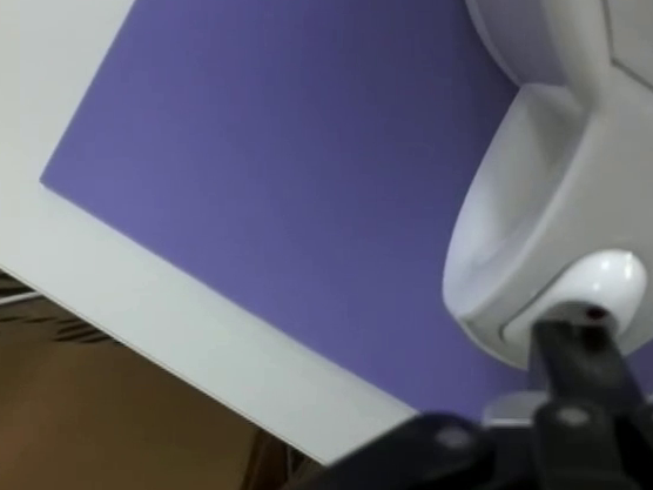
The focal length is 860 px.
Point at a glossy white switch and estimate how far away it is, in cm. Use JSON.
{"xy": [605, 280], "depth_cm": 17.2}
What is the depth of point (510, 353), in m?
0.207
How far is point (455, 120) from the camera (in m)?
0.329
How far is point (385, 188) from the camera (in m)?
0.338
